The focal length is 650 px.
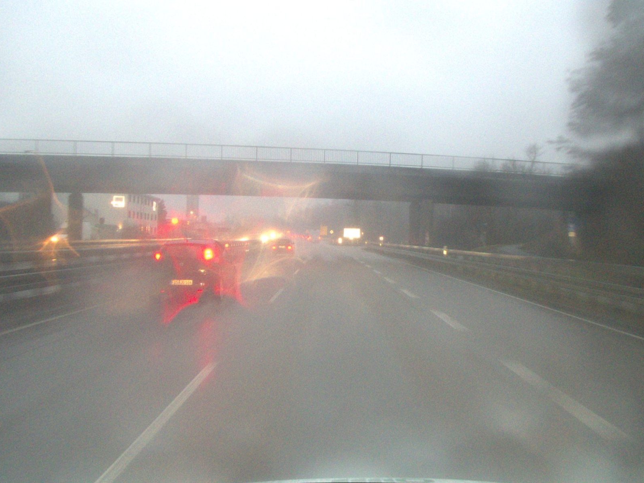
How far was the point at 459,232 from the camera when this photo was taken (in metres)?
34.8

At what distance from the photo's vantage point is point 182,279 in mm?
13630

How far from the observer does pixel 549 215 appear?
159ft

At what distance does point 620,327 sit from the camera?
12.3 metres

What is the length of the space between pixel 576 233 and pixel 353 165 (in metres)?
17.5

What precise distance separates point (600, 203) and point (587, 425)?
4577 cm

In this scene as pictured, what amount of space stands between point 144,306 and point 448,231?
24087 mm

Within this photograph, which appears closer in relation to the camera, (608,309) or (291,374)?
(291,374)

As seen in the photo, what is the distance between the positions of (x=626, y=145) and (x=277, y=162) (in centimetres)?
2754

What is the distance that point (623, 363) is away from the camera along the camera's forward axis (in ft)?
26.8

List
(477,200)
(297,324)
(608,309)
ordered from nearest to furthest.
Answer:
(297,324)
(608,309)
(477,200)

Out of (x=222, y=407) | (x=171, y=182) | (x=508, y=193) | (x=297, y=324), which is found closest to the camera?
(x=222, y=407)

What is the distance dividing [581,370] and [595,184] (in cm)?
4359

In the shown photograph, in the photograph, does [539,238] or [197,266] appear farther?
[539,238]

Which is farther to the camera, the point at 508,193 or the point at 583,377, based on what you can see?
the point at 508,193

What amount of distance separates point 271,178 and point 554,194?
21362 millimetres

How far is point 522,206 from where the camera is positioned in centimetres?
4892

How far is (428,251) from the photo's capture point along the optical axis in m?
35.3

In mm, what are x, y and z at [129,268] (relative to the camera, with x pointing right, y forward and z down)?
(-3924, 13394, 515)

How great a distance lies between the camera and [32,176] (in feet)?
154

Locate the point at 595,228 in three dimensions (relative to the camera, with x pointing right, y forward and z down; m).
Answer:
(20.27, 47.41, -0.89)

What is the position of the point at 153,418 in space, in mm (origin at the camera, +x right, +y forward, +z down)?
(-1437, 5627, 1444)

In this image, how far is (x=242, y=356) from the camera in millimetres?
8374
